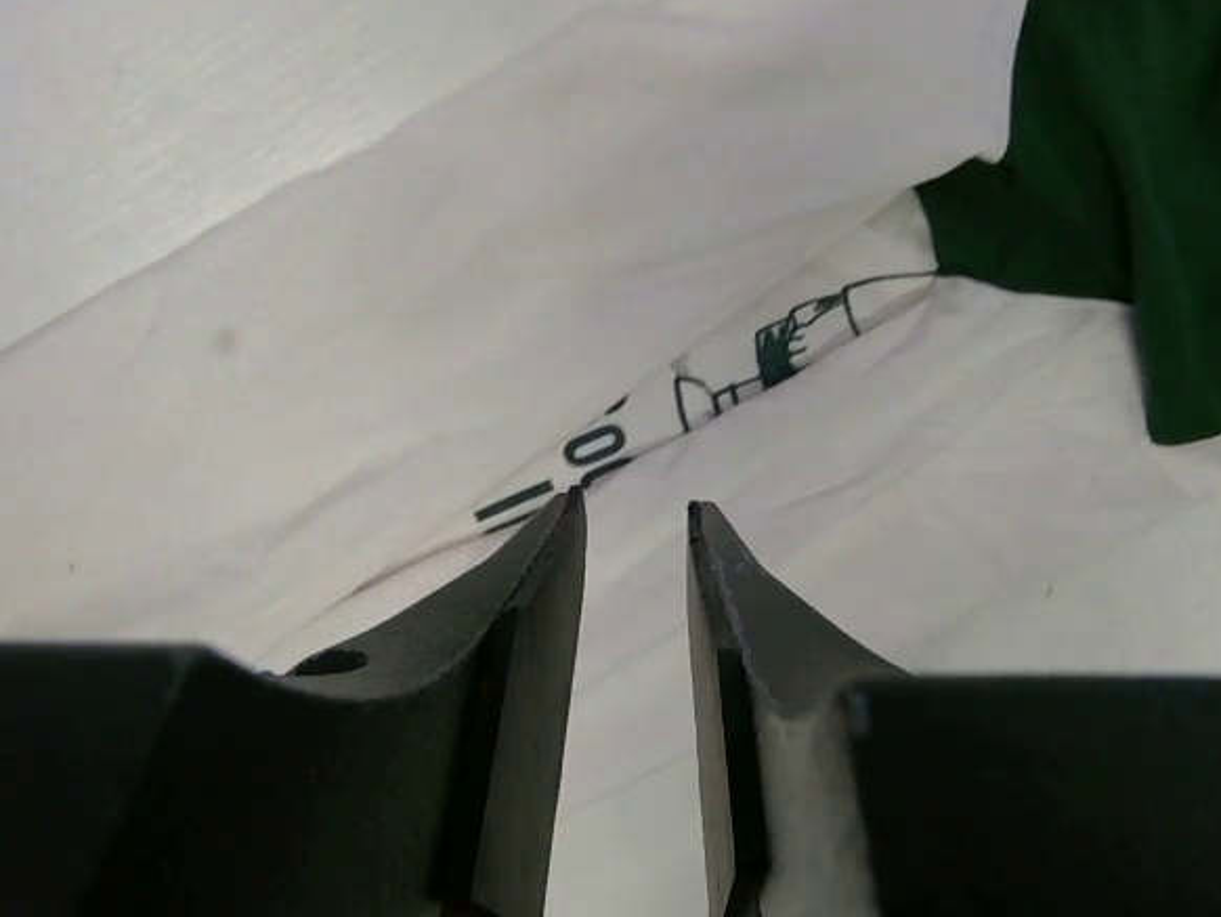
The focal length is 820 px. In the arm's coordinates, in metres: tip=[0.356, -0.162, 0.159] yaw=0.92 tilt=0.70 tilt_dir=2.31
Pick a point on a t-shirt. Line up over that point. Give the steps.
T-shirt: pixel (1167, 181)
Where the gripper would land: (595, 388)
Error right in the image ≈ 0.192 m
Error up in the image ≈ 0.072 m
Image right, in the arm's axes = (cos(yaw), sin(yaw)) = (cos(0.92), sin(0.92)) = (0.606, 0.796)
Image up, in the arm's axes = (-sin(yaw), cos(yaw)) = (-0.796, 0.606)
Move = error right × image right + error up × image up = 0.192 × (0.606, 0.796) + 0.072 × (-0.796, 0.606) = (0.059, 0.196) m
Target = tip + move = (0.356, -0.162) + (0.059, 0.196) = (0.415, 0.034) m
Length of the move = √(0.059² + 0.196²) = 0.205 m
Lined up before the move (within 0.02 m)? 0.205 ≥ 0.02, so no
